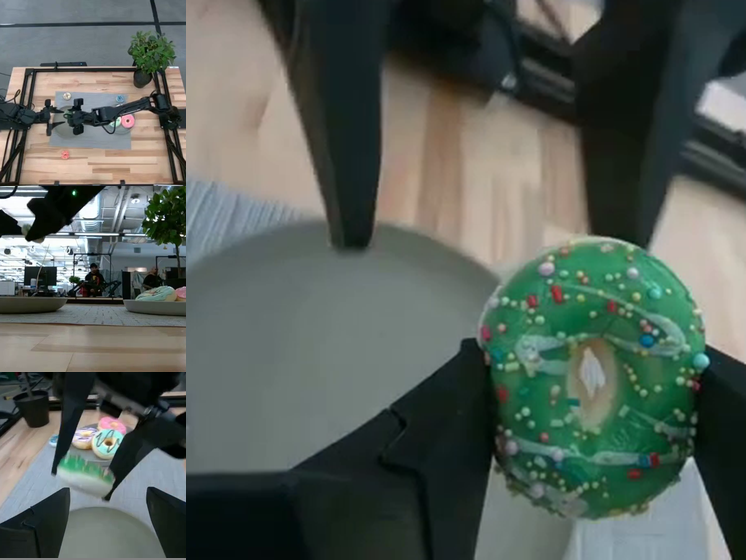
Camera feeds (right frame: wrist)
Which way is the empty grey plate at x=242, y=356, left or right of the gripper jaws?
Going by the photo, left.
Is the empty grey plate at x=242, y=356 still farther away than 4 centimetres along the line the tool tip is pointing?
Yes
